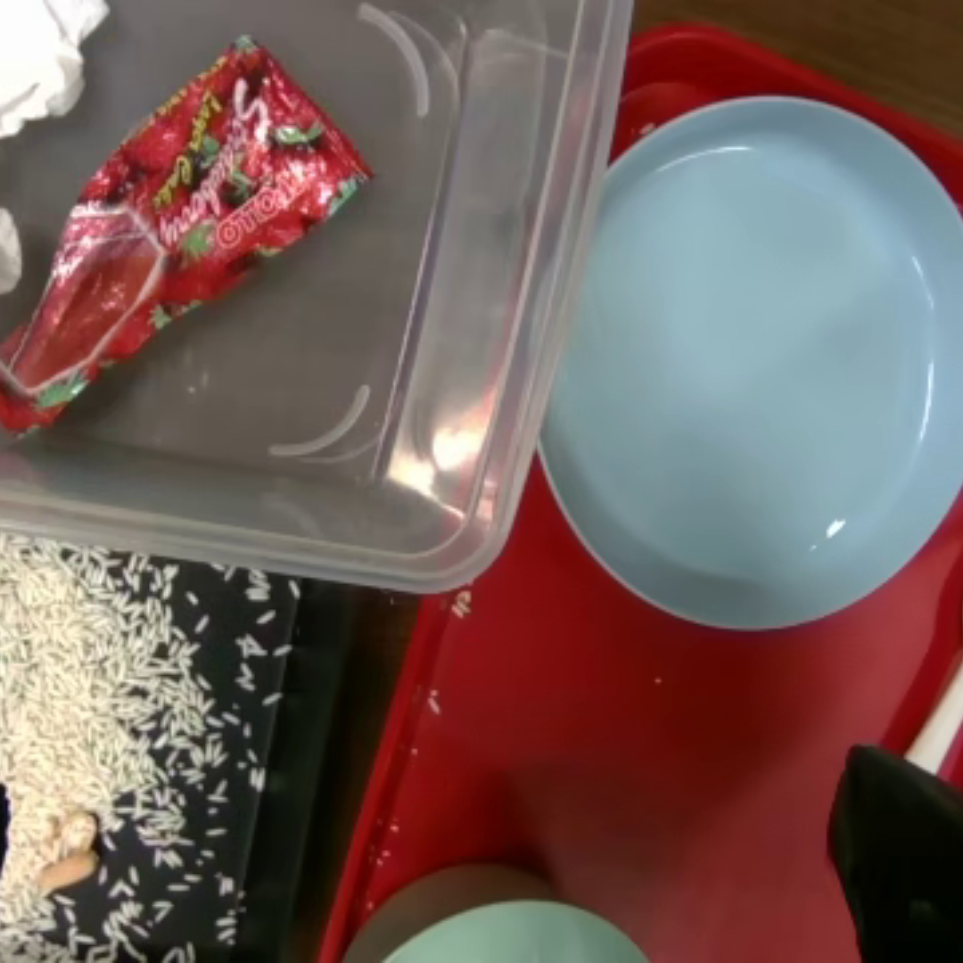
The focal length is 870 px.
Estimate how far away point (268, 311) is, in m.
0.280
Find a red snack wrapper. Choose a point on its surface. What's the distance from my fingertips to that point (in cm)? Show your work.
Where the fingertips would meet: pixel (411, 790), depth ≈ 9.5 cm
Red snack wrapper: pixel (236, 169), depth ≈ 26.3 cm
Ahead = object depth - fingertip depth = 26.3 - 9.5 = 16.8 cm
Right of the fingertips ≈ -5.5 cm
Down from the fingertips ≈ -12.9 cm
Total distance = √(ahead² + right² + down²) = √(16.8² + (-5.5)² + (-12.9)²) = 21.9 cm
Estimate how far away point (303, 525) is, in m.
0.212
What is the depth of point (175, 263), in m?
0.260
